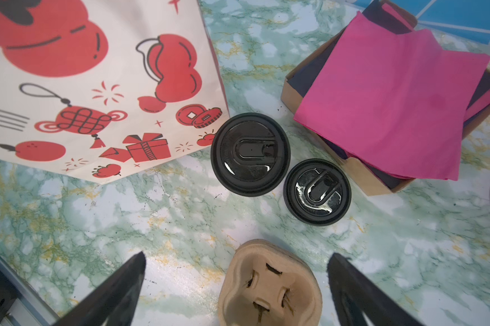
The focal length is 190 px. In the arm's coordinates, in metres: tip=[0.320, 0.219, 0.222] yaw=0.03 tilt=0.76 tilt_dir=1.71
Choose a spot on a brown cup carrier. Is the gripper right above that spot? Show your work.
Brown cup carrier: pixel (269, 297)
Spot straight below the gripper: (247, 231)
Offset right in the picture ≈ 0.027 m
Offset up in the picture ≈ -0.074 m
Picture right, in the arm's axes = (cos(yaw), sin(yaw)) = (cos(0.03), sin(0.03)) = (1.000, 0.030)
Picture up, in the arm's axes = (-sin(yaw), cos(yaw)) = (-0.030, 1.000)
Move = offset right × picture right + offset up × picture up = 0.027 × (1.000, 0.030) + (-0.074) × (-0.030, 1.000) = (0.029, -0.073) m
Goal = tip + move = (0.320, 0.219) + (0.029, -0.073) = (0.349, 0.146) m
Distance to move = √(0.029² + (-0.073)²) = 0.079 m
Lined up (within 0.02 m)? 0.079 ≥ 0.02, so no
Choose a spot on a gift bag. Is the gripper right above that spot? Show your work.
Gift bag: pixel (87, 94)
Spot straight below the gripper: (247, 231)
Offset right in the picture ≈ -0.108 m
Offset up in the picture ≈ 0.103 m
Picture right, in the arm's axes = (cos(yaw), sin(yaw)) = (cos(0.03), sin(0.03)) = (1.000, 0.030)
Picture up, in the arm's axes = (-sin(yaw), cos(yaw)) = (-0.030, 1.000)
Move = offset right × picture right + offset up × picture up = -0.108 × (1.000, 0.030) + 0.103 × (-0.030, 1.000) = (-0.111, 0.100) m
Goal = tip + move = (0.320, 0.219) + (-0.111, 0.100) = (0.209, 0.319) m
Distance to move = √((-0.111)² + 0.100²) = 0.149 m
Lined up (within 0.02 m)? 0.149 ≥ 0.02, so no
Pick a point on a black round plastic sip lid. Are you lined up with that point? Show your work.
Black round plastic sip lid: pixel (251, 144)
Spot straight below the gripper: (247, 231)
Offset right in the picture ≈ 0.011 m
Offset up in the picture ≈ 0.089 m
Picture right, in the arm's axes = (cos(yaw), sin(yaw)) = (cos(0.03), sin(0.03)) = (1.000, 0.030)
Picture up, in the arm's axes = (-sin(yaw), cos(yaw)) = (-0.030, 1.000)
Move = offset right × picture right + offset up × picture up = 0.011 × (1.000, 0.030) + 0.089 × (-0.030, 1.000) = (0.008, 0.089) m
Goal = tip + move = (0.320, 0.219) + (0.008, 0.089) = (0.328, 0.308) m
Distance to move = √(0.008² + 0.089²) = 0.089 m
Lined up (within 0.02 m)? 0.089 ≥ 0.02, so no
